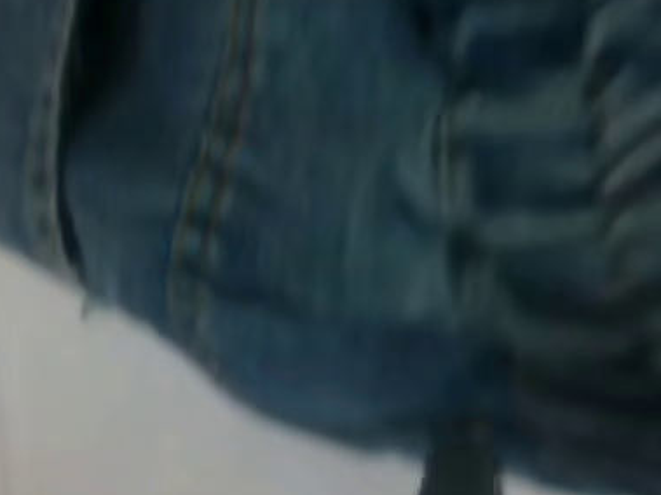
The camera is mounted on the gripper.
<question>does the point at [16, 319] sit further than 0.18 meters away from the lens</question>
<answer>Yes</answer>
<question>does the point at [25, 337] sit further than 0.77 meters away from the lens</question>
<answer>No</answer>
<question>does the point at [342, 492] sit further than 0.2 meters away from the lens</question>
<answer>Yes</answer>
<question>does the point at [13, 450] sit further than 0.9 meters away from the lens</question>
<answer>No</answer>
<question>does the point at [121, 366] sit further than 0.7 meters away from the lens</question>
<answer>No</answer>
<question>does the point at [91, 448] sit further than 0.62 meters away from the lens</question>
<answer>No</answer>
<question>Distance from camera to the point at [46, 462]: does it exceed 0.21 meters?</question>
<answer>Yes</answer>
